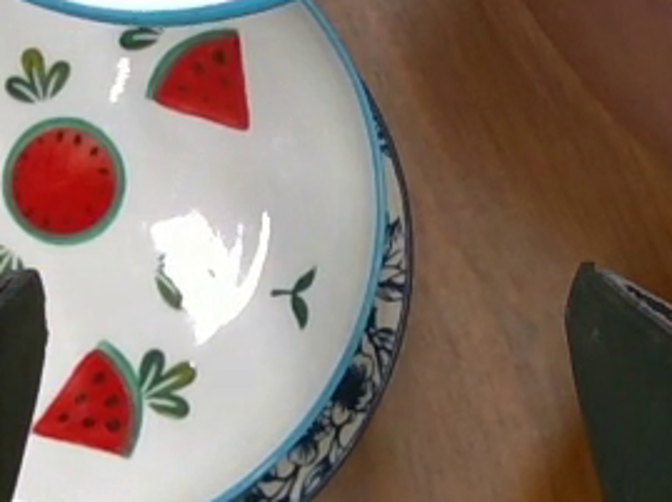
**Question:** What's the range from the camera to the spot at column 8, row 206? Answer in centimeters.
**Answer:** 31.2

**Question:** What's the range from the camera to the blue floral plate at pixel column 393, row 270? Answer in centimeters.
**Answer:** 31.7

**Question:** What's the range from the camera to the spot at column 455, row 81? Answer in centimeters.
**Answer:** 35.0

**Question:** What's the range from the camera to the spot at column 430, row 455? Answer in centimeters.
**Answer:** 33.3

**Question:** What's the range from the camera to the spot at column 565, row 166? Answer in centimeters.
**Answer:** 34.5

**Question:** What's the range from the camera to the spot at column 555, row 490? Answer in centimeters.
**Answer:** 33.1

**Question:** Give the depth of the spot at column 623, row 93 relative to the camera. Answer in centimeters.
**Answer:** 34.7

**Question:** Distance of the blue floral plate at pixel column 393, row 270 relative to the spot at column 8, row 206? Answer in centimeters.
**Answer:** 12.5

